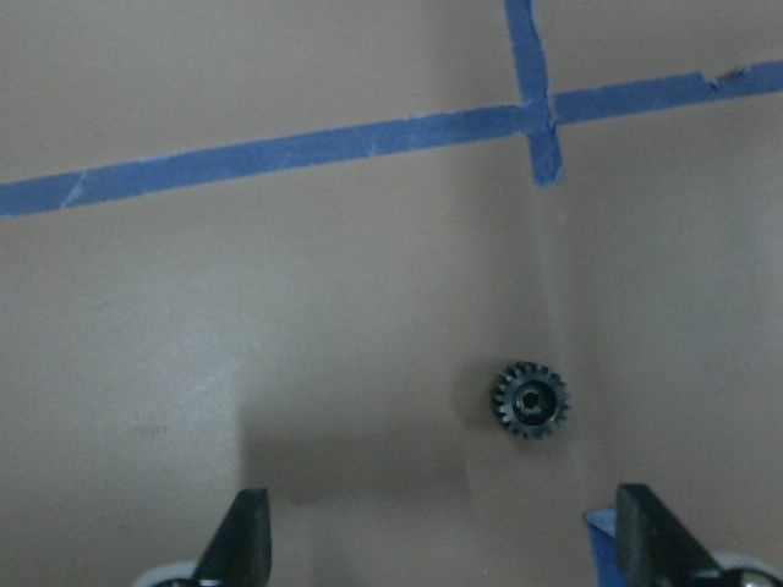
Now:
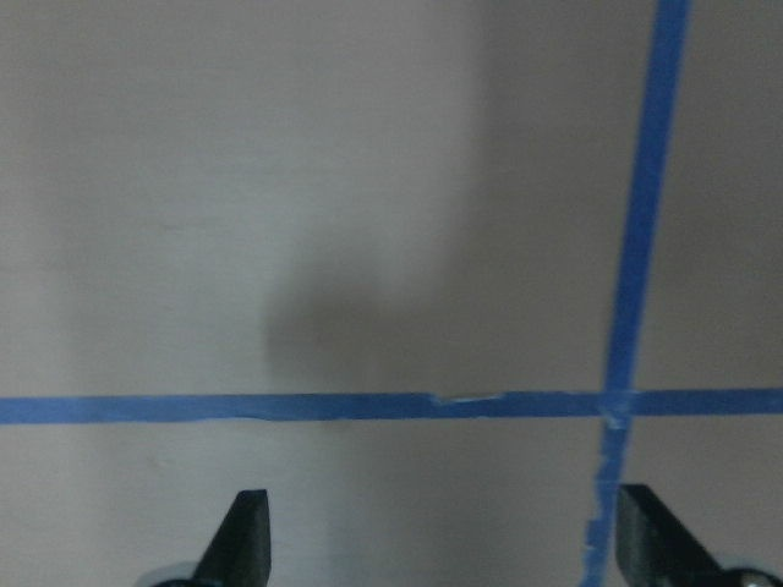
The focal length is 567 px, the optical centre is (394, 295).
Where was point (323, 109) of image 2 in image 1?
out of view
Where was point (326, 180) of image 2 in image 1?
out of view
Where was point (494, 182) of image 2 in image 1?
out of view
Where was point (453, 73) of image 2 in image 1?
out of view
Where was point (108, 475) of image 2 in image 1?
out of view
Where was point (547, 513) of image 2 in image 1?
out of view
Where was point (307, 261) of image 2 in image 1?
out of view
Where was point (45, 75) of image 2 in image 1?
out of view
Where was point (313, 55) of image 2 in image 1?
out of view
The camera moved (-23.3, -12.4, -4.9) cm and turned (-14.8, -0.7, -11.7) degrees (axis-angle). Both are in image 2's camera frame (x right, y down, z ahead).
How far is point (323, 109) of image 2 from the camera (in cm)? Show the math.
Match in image 1: out of view, so can't triangulate
Depth ≈ 16.9 cm
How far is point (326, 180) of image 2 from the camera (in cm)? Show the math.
Match in image 1: out of view, so can't triangulate
Depth ≈ 17.4 cm
